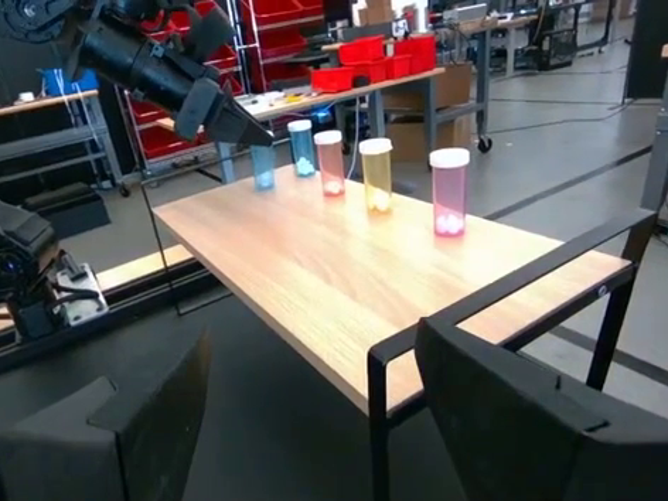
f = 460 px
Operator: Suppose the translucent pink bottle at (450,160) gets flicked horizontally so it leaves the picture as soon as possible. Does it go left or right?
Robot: right
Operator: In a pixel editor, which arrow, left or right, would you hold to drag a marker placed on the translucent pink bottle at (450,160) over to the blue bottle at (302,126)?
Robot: left
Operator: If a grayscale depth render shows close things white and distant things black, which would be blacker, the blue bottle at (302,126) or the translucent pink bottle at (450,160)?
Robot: the blue bottle
